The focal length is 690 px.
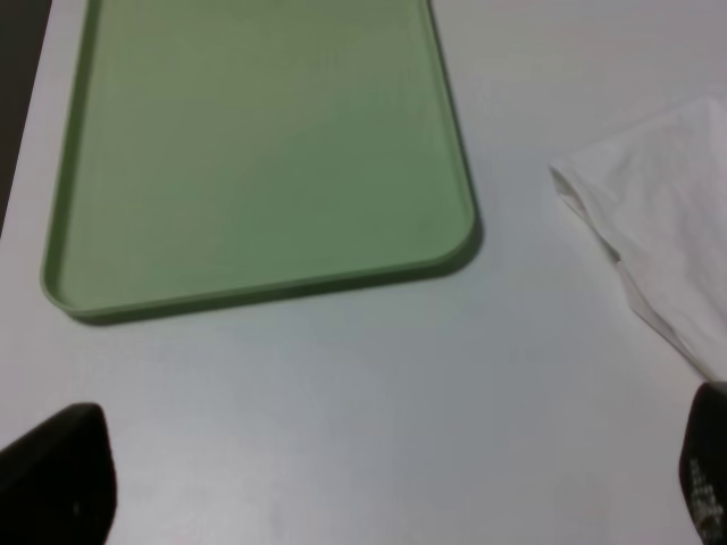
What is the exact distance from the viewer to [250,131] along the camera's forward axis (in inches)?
18.22

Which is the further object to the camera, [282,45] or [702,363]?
[282,45]

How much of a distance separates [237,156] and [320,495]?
0.226 meters

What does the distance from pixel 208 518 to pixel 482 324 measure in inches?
6.83

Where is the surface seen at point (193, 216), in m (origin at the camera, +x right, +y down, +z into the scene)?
(-0.110, -0.038, 0.432)

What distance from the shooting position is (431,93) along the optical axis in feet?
1.521

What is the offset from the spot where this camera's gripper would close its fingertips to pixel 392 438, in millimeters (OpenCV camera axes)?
(8, 53, 230)

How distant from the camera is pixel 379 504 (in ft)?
1.111

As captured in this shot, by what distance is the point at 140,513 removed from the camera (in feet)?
0.332

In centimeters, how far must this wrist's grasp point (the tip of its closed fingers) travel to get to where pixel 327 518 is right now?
23.2

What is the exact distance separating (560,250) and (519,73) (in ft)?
0.461

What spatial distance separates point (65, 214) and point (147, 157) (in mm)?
63

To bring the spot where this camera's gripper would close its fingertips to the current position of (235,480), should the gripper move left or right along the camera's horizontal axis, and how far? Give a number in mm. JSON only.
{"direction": "left", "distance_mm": 71}

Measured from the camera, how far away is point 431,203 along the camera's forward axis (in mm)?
420

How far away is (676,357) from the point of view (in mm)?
360

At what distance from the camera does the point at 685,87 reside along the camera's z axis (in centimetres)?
44.9

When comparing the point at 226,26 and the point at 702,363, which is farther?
the point at 226,26

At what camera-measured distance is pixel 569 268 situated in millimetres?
390

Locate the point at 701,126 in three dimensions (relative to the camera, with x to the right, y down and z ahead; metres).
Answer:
(0.203, -0.092, 0.427)

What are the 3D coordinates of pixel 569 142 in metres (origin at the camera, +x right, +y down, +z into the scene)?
(0.125, -0.084, 0.434)

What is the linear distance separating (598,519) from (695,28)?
338 mm

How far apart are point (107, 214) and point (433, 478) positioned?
0.261 m

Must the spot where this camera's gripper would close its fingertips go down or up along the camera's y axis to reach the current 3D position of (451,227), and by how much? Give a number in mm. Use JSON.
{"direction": "up", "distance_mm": 59}

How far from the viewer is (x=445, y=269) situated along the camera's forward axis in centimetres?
39.9
